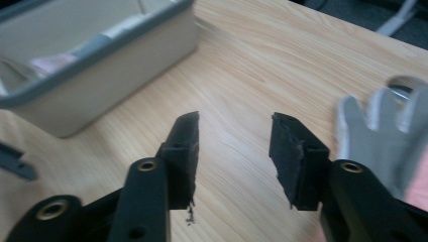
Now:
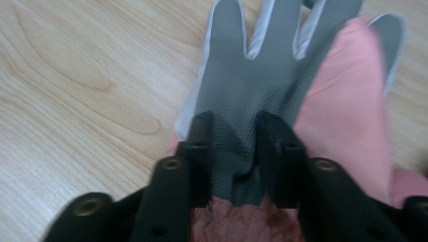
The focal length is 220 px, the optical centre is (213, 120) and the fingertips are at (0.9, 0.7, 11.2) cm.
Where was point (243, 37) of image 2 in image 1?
[361, 117]
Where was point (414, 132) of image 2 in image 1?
out of view
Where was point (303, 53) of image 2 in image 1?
[406, 129]
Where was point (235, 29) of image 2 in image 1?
[356, 113]
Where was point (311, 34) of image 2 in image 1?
[411, 119]
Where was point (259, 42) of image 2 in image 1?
[372, 121]
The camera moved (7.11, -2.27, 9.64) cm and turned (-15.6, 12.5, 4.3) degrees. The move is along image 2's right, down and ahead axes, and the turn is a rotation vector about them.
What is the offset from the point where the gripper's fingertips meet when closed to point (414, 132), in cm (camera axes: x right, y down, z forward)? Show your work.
Same point in image 1: out of view, so can't triangulate
Depth by eye ≈ 14.0 cm
Right of the camera = (x − centre x) × depth ÷ focal length = (414 − 213) × 14.0 ÷ 220 = 12.8 cm
Down from the camera = (y − centre y) × depth ÷ focal length = (132 − 120) × 14.0 ÷ 220 = 0.8 cm
From the fingertips = (right, down, depth) − fingertips = (12.8, 0.8, 14.0) − (0.9, 0.7, 11.2) = (11.9, 0.1, 2.8) cm
Between the fingers? no
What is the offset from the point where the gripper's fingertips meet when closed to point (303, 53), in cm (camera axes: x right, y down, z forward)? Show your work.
Same point in image 1: (406, 129)
Lens distortion: small
With the camera's turn undone = (406, 129) rotated by (15.6, -12.5, -4.3) degrees = (336, 60)
Shift in x = 336 − 303 = 33 px
Pixels from centre = 336 − 213 = 123 px
Depth = (focal length × move right − pixels from centre × move ahead) ÷ shift = (220 × 7.11 − 123 × 9.64) ÷ 33 = (1564.2 − 1185.72) ÷ 33 = 378.48 ÷ 33 = 11.5 cm
Right of the camera = (x − centre x) × depth ÷ focal length = (303 − 213) × 11.5 ÷ 220 = 4.7 cm
Down from the camera = (y − centre y) × depth ÷ focal length = (53 − 120) × 11.5 ÷ 220 = -3.5 cm
From the fingertips = (right, down, depth) − fingertips = (4.7, -3.5, 11.5) − (0.9, 0.7, 11.2) = (3.8, -4.2, 0.3) cm
Between the fingers? no
